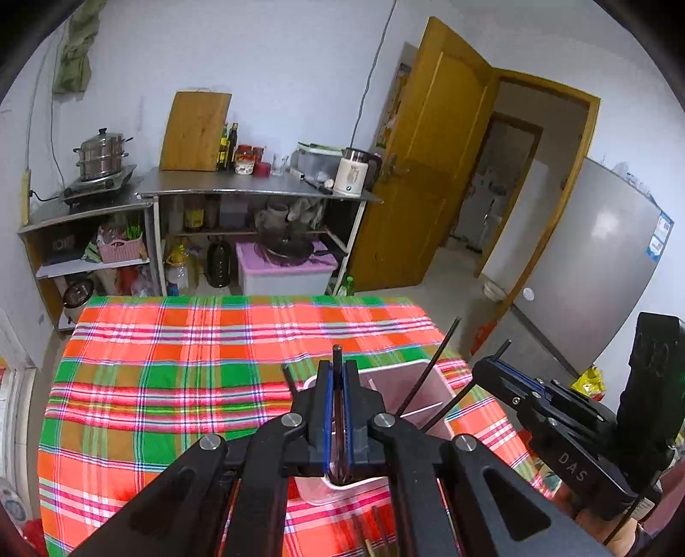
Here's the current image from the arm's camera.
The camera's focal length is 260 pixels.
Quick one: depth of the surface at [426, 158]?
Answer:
140.8 centimeters.
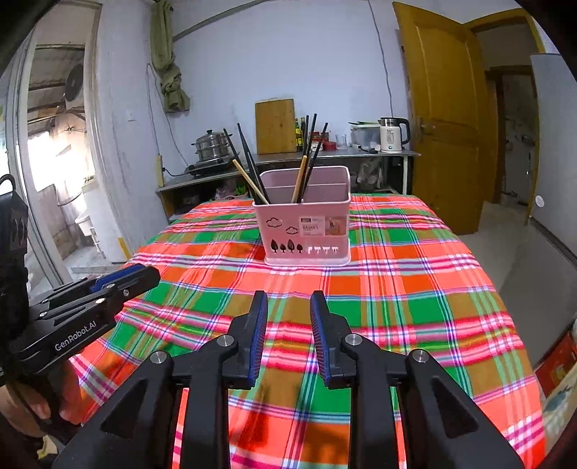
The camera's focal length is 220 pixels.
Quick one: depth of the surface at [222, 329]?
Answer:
26.5 centimeters.
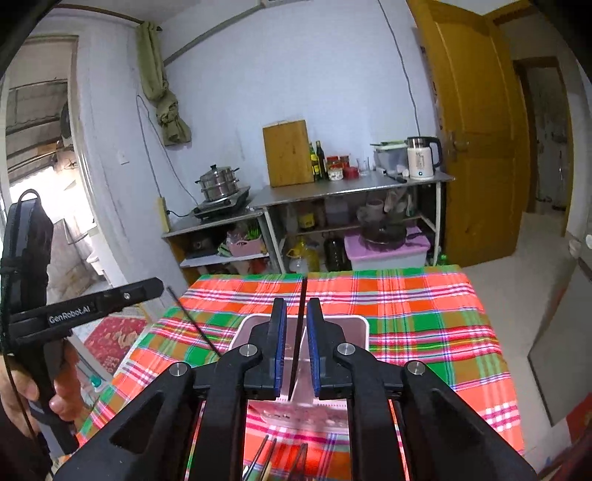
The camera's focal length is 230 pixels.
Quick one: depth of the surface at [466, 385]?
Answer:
21.0 centimeters.
